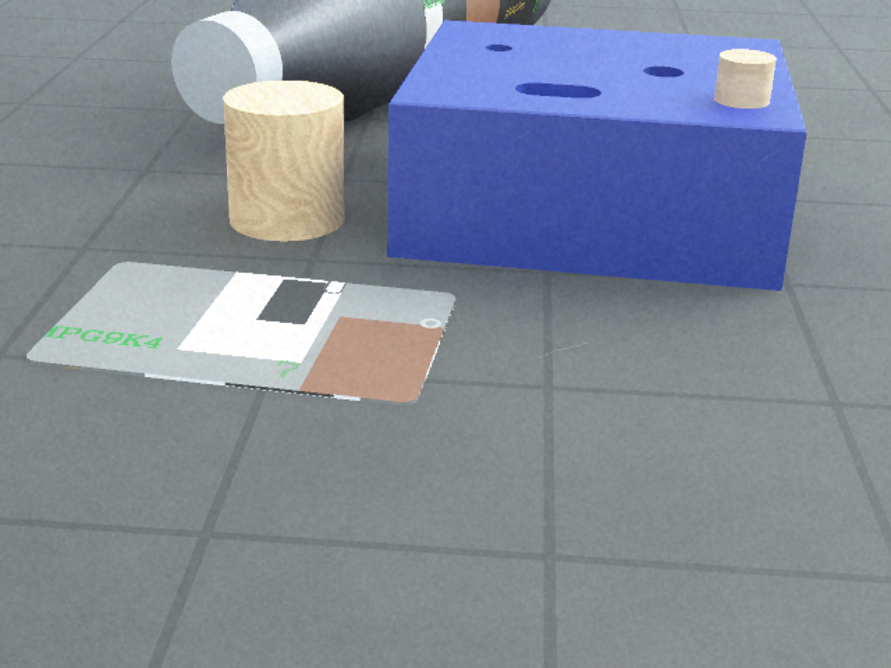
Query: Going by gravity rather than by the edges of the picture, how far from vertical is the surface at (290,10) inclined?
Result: 49 degrees
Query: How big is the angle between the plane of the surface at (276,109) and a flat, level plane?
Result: 1 degree
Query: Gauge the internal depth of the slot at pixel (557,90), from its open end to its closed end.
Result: 0.3 cm
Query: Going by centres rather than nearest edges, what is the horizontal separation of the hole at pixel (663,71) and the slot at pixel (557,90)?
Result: 3.5 cm
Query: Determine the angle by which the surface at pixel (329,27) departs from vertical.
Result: 23 degrees
